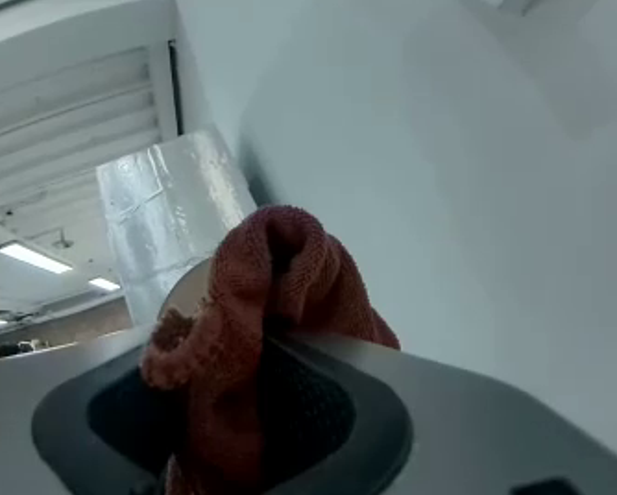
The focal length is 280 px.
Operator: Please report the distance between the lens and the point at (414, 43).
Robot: 25.2cm
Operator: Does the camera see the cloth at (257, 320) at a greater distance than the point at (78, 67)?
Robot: no
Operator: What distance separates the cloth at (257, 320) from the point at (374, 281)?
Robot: 42.1cm
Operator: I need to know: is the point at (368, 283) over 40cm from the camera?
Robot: yes
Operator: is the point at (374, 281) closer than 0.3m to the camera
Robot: no
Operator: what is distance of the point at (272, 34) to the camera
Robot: 42.3cm
